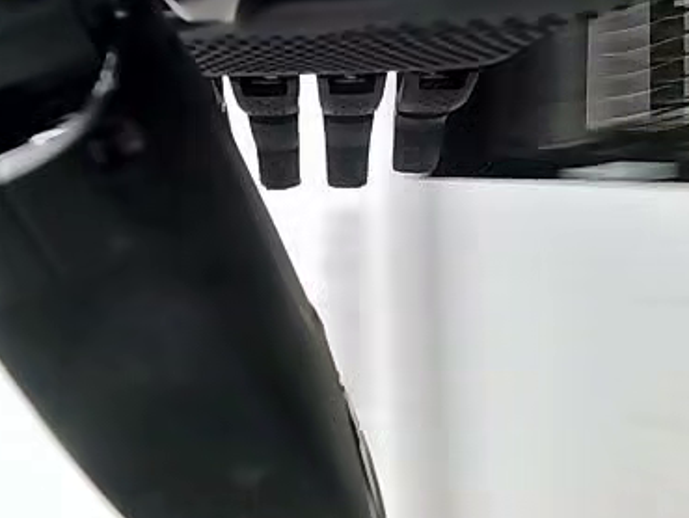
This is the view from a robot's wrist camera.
- What is the depth value of the point at column 630, row 237 in m?
- From where the picture was taken, the point at column 630, row 237 is about 0.565 m away.
- What is the depth value of the point at column 369, row 280 in m?
- From where the picture was taken, the point at column 369, row 280 is about 0.535 m away.
- What is the depth value of the point at column 550, row 457 in m?
- From where the picture was taken, the point at column 550, row 457 is about 0.556 m away.
